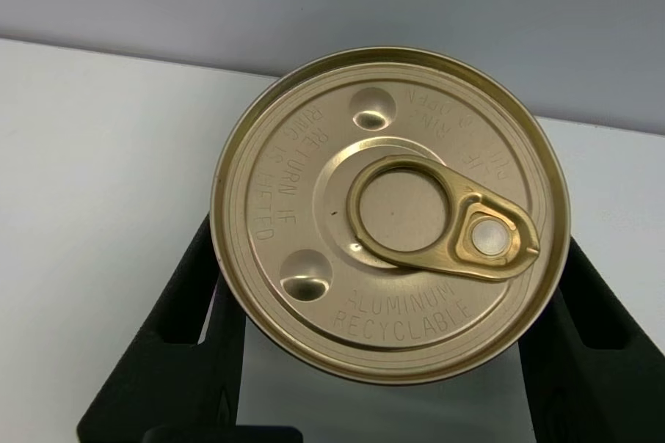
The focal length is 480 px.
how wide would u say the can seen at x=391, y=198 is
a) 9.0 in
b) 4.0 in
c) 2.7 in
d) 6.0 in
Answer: c
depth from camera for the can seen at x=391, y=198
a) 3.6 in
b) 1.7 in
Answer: a
